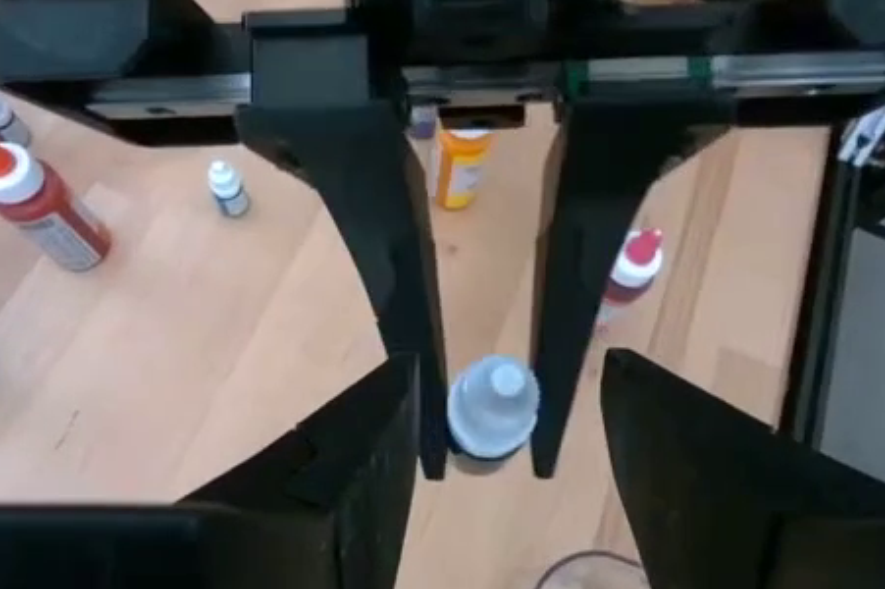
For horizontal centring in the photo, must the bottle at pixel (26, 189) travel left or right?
right
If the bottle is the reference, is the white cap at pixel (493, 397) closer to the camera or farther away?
closer
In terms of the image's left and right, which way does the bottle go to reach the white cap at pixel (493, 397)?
right
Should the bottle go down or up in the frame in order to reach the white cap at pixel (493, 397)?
down
